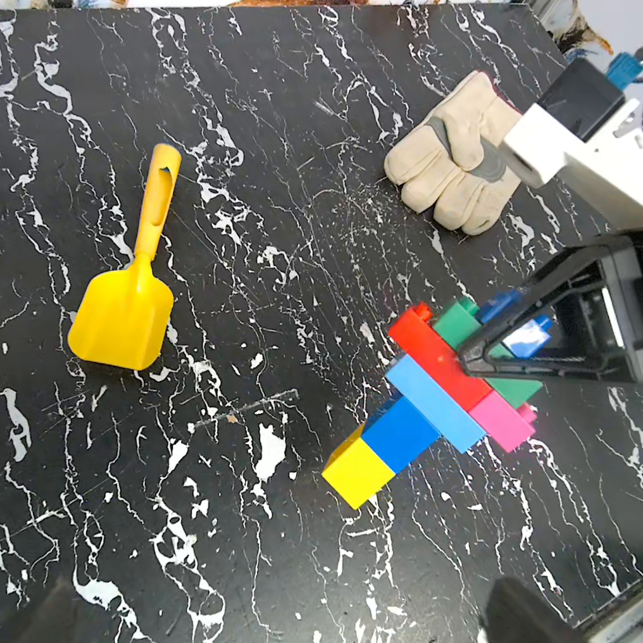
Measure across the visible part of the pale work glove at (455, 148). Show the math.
Actual span ≈ 13.5 cm
Edges: (425, 117), (507, 202)
Apparent span = √((507 − 425)² + (202 − 117)²) = 118 px
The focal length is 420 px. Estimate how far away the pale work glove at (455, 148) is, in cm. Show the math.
Distance from the camera = focal length × actual span ÷ apparent span = 420 × 13.5 ÷ 118 = 48.1 cm
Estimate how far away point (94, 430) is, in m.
0.321
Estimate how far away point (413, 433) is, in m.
0.253
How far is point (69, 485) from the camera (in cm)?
30.5
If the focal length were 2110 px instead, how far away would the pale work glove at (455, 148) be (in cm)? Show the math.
Distance from the camera = focal length × actual span ÷ apparent span = 2110 × 13.5 ÷ 118 = 241.4 cm
